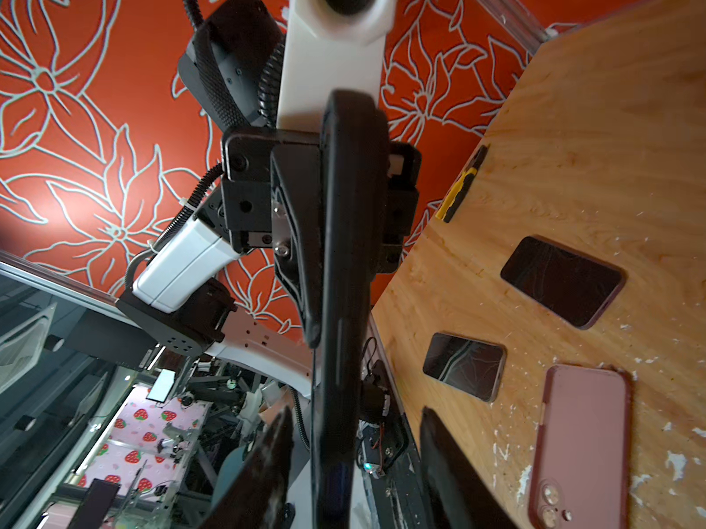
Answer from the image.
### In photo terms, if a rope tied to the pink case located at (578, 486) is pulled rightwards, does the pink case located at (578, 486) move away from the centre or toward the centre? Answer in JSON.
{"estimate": "away from the centre"}

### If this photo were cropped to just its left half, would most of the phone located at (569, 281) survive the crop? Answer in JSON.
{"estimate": "no"}

